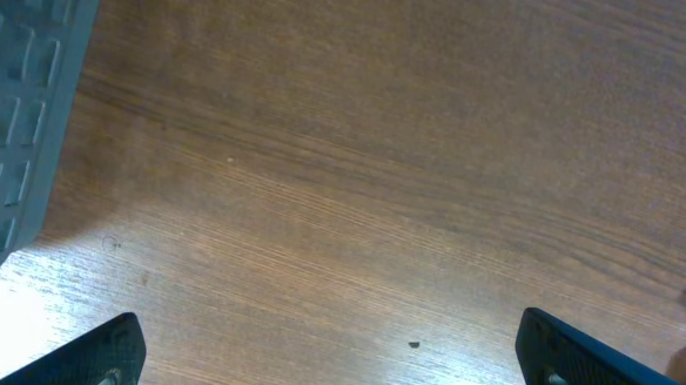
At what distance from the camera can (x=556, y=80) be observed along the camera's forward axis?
0.282 meters

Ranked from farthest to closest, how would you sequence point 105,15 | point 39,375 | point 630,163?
point 630,163
point 105,15
point 39,375

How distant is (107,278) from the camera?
277 mm

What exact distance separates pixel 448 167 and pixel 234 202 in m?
0.159

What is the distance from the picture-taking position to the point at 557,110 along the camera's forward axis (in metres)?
0.284

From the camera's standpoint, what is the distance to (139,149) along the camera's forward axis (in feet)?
0.887

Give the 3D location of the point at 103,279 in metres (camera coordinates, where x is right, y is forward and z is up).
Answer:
(-0.179, 0.277, -0.065)

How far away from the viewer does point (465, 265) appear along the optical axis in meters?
0.291

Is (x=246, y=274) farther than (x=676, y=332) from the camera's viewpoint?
No

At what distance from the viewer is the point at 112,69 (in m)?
0.265

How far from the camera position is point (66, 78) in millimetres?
247

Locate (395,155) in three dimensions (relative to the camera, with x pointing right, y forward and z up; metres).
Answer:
(0.038, 0.281, 0.027)

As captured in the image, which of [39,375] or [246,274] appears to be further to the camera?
[246,274]

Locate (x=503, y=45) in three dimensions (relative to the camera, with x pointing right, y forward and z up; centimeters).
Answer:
(11.6, 27.8, 10.6)

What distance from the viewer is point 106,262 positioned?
0.906 feet

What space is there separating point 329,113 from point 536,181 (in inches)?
6.39

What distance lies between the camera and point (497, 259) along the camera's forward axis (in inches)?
11.49

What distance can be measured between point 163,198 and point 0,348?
6.72 inches

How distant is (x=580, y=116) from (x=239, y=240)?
269 millimetres

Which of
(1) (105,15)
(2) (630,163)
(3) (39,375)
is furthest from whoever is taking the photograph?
(2) (630,163)

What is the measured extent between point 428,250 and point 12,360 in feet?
1.071

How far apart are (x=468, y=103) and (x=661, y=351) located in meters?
0.252

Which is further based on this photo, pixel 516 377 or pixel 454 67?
pixel 516 377
